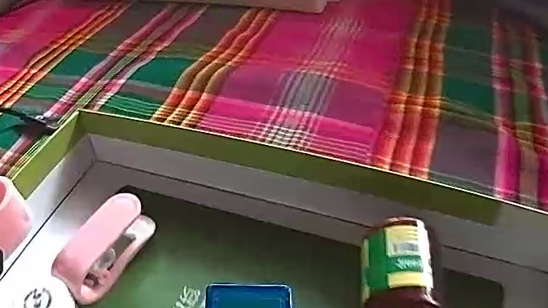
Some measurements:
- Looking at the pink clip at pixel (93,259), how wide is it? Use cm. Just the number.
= 2.5
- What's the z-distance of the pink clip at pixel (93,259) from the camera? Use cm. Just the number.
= 19.1
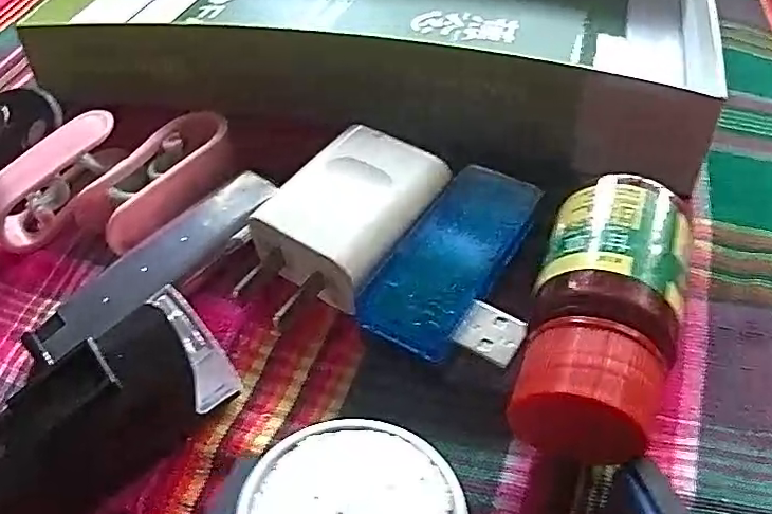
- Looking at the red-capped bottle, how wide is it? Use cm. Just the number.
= 2.8
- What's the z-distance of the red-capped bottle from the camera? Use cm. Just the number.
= 12.2
